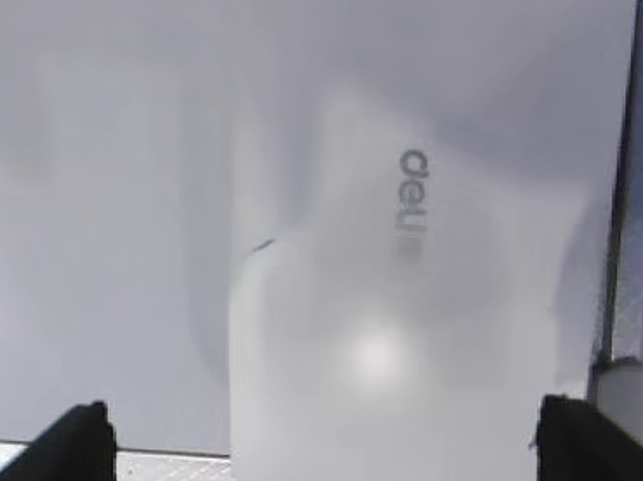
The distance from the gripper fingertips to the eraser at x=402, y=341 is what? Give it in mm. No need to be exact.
32 mm
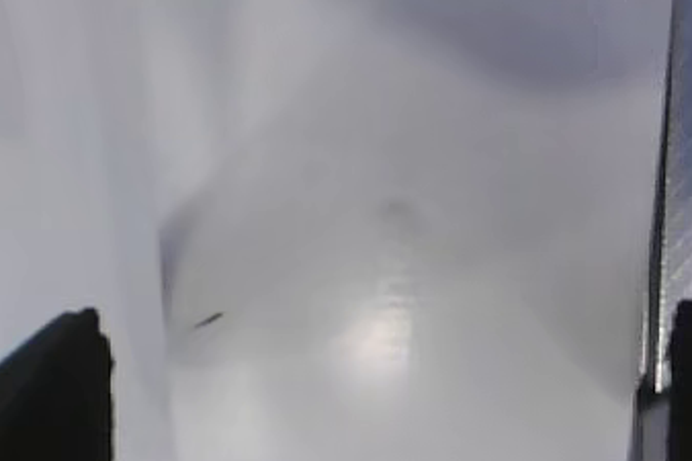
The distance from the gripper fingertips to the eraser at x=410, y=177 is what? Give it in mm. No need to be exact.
24 mm
